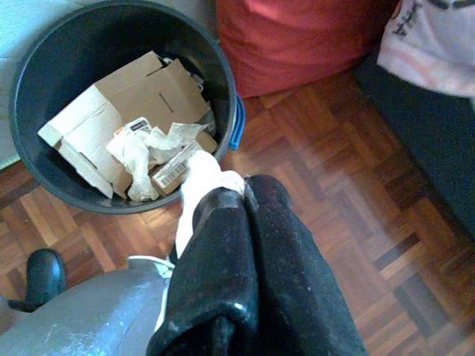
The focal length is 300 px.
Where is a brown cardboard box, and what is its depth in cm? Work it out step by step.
Location: (152, 92)
Edges: (76, 169), (180, 62)
Size in the image = sqrt((180 - 76)^2 + (169 - 62)^2) = 149 px
Physical size: about 23.9 cm
Distance from the camera = focal length * physical size / size in the image = 300 * 23.9 / 149 = 48.1 cm
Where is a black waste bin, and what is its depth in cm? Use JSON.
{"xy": [105, 35], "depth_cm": 46.2}
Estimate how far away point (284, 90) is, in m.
0.714
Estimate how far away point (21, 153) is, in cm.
38.7
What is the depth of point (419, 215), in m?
0.696
